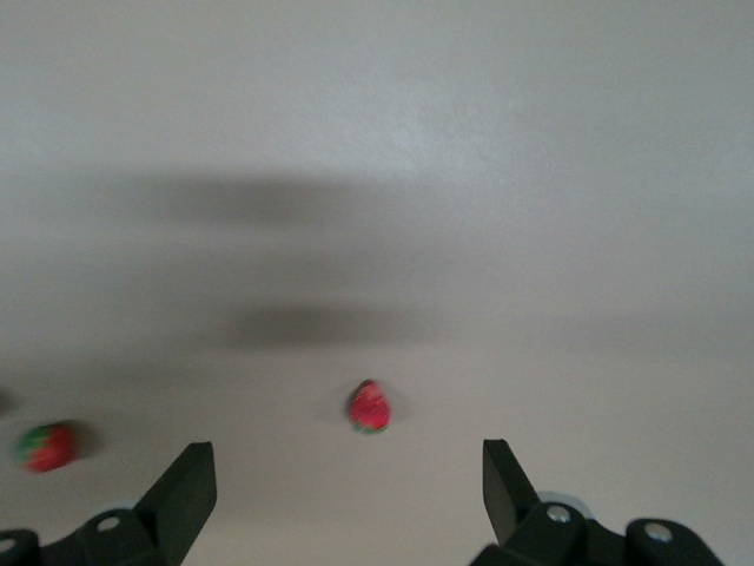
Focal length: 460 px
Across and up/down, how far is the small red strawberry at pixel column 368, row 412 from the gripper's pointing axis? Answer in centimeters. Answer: right 0.3 centimeters, then down 5.8 centimeters
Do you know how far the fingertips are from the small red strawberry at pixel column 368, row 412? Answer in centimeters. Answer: 18.6 centimeters
